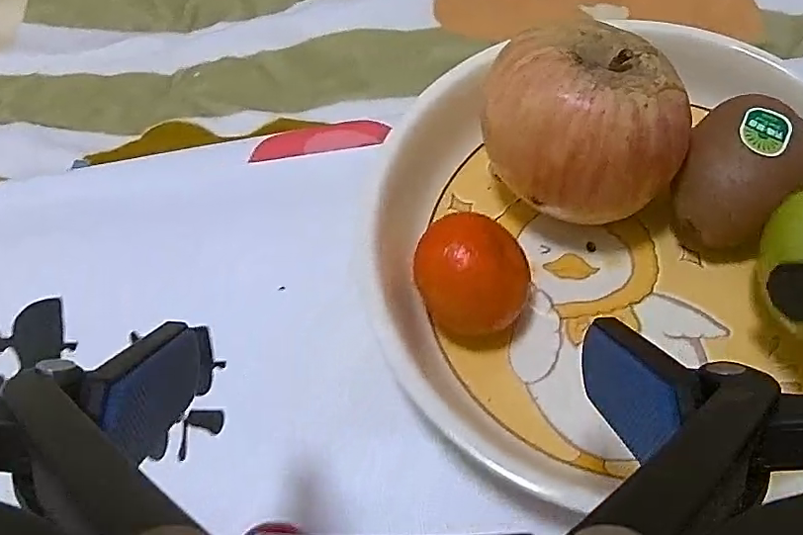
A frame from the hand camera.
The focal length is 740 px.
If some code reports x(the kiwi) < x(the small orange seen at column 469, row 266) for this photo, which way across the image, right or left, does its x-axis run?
left
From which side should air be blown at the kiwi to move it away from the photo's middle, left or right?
left
